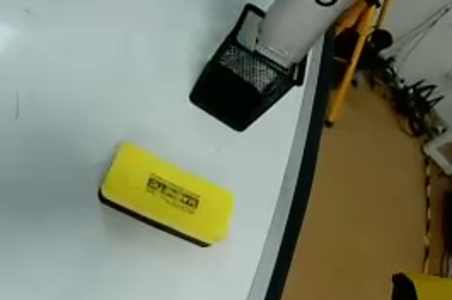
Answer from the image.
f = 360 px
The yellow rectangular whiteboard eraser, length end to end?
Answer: 106mm
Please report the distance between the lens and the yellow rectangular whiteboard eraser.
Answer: 282mm
